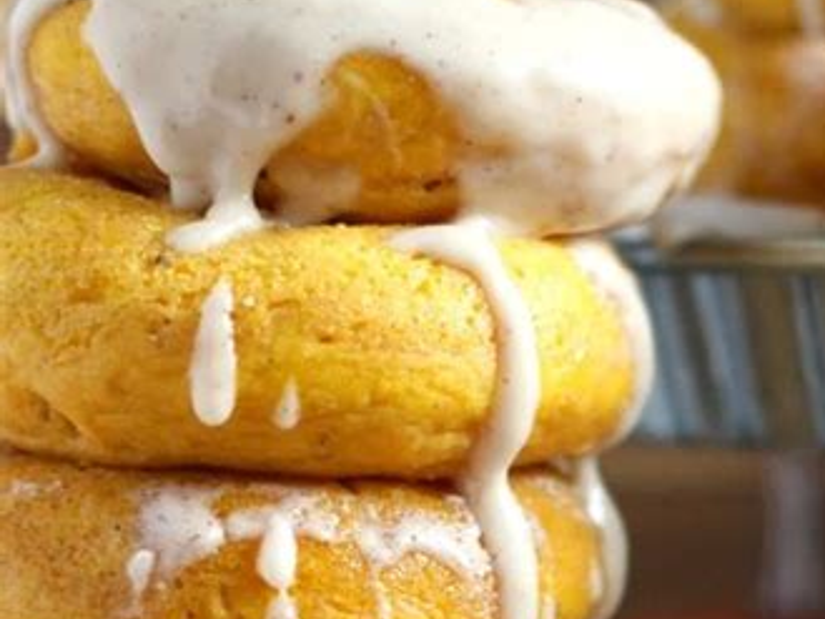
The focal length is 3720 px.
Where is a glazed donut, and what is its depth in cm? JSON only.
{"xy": [776, 109], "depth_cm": 51.8}
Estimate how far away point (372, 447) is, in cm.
42.5
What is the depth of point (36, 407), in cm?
42.7
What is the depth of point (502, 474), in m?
0.43
